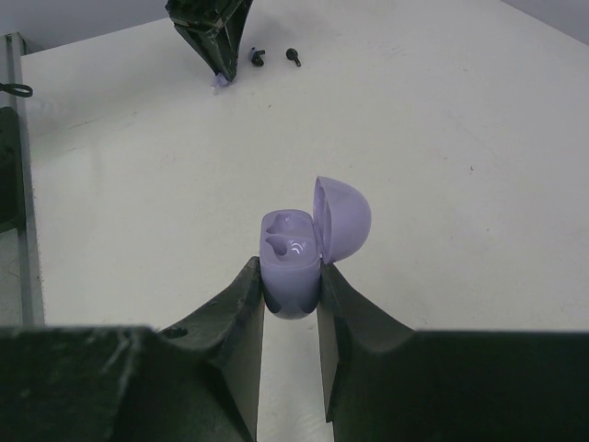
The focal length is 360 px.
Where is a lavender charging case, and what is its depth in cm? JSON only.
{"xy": [297, 239], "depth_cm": 12.6}
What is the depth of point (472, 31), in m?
0.511
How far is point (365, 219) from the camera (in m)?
0.121
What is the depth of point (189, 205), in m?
0.347
